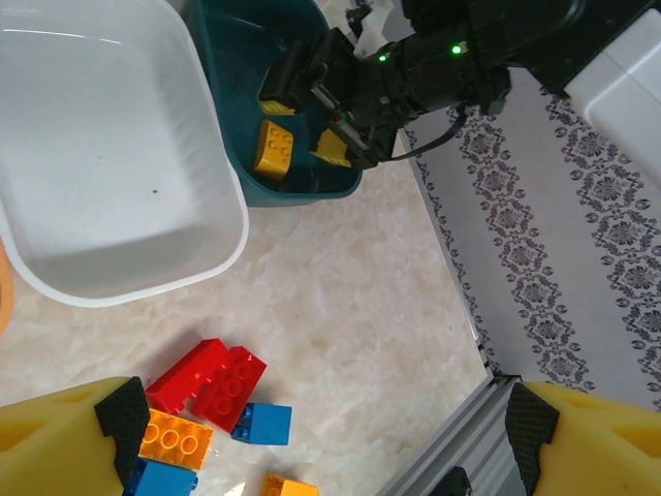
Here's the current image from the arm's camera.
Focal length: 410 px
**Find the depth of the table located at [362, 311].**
0.478 meters

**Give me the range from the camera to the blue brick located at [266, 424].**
0.340 meters

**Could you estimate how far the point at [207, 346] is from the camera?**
0.325 meters

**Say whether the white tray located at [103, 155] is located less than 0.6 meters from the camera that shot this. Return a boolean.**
True

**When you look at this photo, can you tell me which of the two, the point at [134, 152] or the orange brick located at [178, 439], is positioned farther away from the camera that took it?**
The point at [134, 152]

